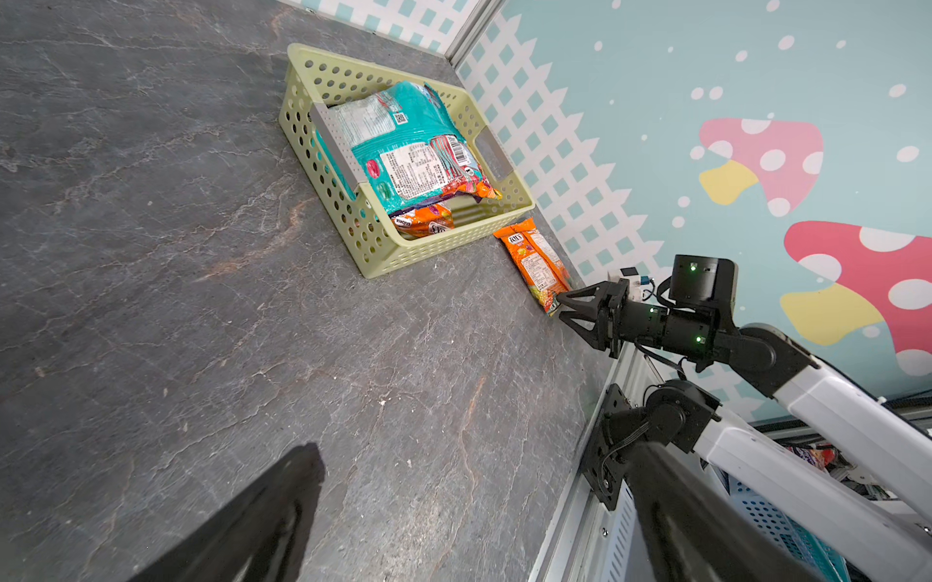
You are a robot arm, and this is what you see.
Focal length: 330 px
gripper-frame vertical shift to the pale yellow-green basket @ x=328, y=79 = up: 112 millimeters
the pale yellow-green basket @ x=328, y=79 lateral side = left
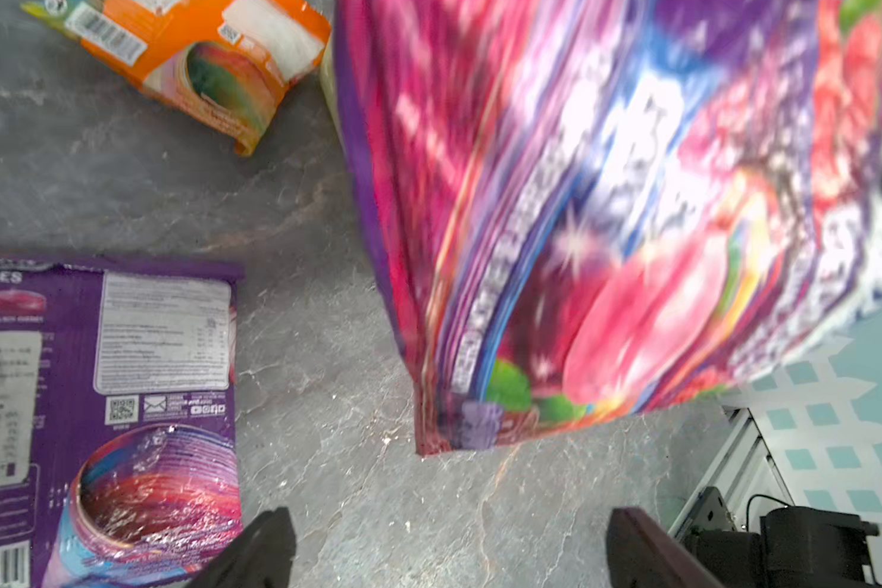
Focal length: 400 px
gripper-frame vertical shift to the orange bag @ x=209, y=33 = up: 122 millimeters
the orange bag @ x=209, y=33 lateral side = left
